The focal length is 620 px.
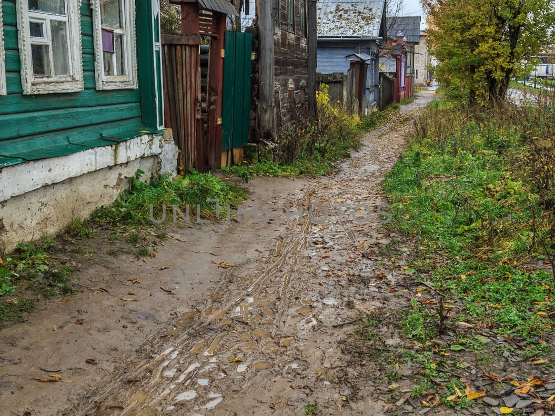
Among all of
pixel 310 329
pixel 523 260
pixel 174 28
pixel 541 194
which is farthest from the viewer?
pixel 174 28

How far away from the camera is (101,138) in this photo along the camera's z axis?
7269 millimetres

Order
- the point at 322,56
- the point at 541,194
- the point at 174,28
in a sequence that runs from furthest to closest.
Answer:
the point at 322,56, the point at 174,28, the point at 541,194

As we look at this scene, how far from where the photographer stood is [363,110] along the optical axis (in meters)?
25.8

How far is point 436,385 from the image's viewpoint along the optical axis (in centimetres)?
392

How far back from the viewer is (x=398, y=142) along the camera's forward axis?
1814 centimetres

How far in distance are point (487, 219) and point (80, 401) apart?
5069 mm

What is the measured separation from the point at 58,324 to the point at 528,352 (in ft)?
11.2

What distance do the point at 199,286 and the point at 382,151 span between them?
11.1 meters

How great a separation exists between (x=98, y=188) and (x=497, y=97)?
1290cm

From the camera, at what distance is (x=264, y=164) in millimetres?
11768

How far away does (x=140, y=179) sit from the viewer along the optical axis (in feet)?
26.8

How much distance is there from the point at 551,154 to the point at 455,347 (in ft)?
13.8

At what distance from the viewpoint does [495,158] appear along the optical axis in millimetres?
10252

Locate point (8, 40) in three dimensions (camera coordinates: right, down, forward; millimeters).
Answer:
(-2472, -1537, 5657)

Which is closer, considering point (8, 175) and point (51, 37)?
point (8, 175)

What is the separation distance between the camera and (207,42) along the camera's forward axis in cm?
1167

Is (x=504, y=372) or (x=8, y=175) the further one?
(x=8, y=175)

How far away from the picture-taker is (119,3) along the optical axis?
7.81 metres

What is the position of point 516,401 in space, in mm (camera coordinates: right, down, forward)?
(1426, 1151, 3700)

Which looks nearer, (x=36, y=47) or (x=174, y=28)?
(x=36, y=47)

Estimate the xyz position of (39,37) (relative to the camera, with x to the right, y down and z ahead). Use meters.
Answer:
(-2.39, -1.71, 6.16)

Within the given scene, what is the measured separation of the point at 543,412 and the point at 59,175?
189 inches
